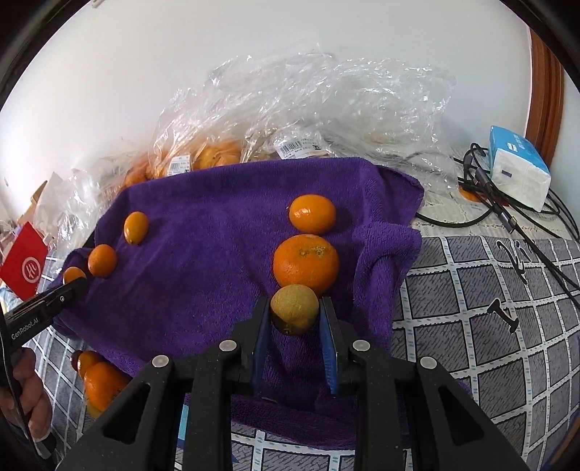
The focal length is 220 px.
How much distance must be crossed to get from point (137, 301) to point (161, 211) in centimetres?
12.8

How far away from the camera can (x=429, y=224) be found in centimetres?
17.1

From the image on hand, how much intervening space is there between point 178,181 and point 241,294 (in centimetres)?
17.3

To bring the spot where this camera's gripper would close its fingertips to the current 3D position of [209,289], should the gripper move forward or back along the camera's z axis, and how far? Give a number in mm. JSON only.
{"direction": "forward", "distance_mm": 30}

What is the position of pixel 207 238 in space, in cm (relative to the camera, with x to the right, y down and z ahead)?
(-8.0, -0.7, 19.6)

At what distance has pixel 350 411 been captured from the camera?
86 mm

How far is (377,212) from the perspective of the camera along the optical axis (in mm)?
144

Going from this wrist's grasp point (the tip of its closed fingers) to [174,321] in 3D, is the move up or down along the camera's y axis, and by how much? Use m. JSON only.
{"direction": "down", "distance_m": 0.020}

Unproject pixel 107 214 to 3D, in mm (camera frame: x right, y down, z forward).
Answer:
(-256, -44, 225)

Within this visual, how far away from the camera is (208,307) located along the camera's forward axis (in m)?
0.15

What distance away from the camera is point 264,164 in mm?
209

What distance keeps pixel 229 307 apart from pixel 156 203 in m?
0.19

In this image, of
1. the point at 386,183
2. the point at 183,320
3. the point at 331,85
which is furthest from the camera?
the point at 331,85

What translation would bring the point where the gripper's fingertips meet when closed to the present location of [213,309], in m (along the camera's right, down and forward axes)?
(-0.058, 0.008, 0.017)

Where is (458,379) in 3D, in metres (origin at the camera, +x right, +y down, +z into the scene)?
(0.097, 0.079, 0.087)

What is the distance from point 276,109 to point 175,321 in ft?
0.89

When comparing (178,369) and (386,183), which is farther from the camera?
(386,183)

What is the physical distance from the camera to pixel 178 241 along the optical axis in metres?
0.20

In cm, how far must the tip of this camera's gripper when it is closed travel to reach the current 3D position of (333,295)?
2.6

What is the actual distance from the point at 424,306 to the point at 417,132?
218mm

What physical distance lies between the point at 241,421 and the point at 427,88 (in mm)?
320

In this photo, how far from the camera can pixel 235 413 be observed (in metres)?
0.07

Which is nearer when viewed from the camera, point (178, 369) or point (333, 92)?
point (178, 369)

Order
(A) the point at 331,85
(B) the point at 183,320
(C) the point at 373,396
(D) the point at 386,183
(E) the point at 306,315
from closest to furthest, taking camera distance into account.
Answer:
(C) the point at 373,396, (E) the point at 306,315, (B) the point at 183,320, (D) the point at 386,183, (A) the point at 331,85

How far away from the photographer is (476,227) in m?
0.16

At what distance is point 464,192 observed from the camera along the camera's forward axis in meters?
0.19
